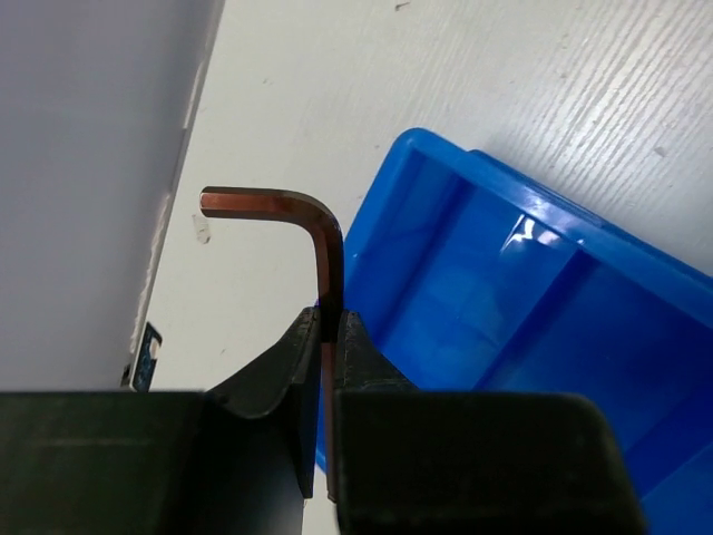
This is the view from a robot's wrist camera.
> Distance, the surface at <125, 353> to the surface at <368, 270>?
459 millimeters
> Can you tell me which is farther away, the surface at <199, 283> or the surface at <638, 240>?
the surface at <199, 283>
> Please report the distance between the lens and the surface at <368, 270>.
247 millimeters
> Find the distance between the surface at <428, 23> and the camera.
270 millimeters
